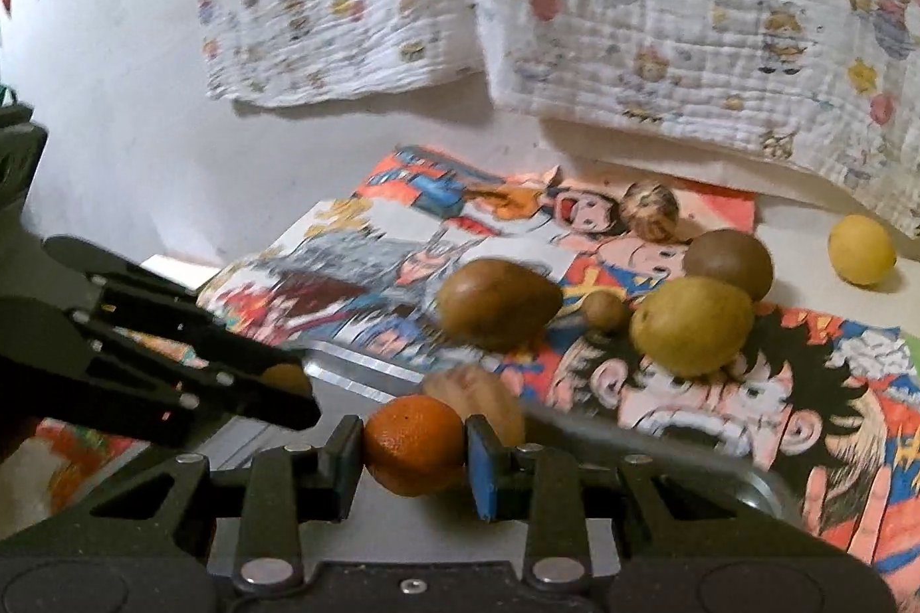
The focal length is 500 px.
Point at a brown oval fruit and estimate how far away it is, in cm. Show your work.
Pixel: (494, 304)
Opposite edges: (441, 286), (548, 322)
Apparent size = sqrt((548 - 441)^2 + (322 - 286)^2) = 113 px
Actual size ≈ 6.5 cm
Depth = focal length * actual size / apparent size = 500 * 6.5 / 113 = 28.8 cm
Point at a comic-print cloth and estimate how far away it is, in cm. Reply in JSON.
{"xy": [742, 1], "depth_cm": 27.6}
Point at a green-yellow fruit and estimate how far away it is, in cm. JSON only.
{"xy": [694, 322], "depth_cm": 22.0}
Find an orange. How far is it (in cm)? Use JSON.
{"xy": [413, 439], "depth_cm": 12.2}
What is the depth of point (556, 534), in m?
0.066
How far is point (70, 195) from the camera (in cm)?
160.2
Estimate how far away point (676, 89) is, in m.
0.352
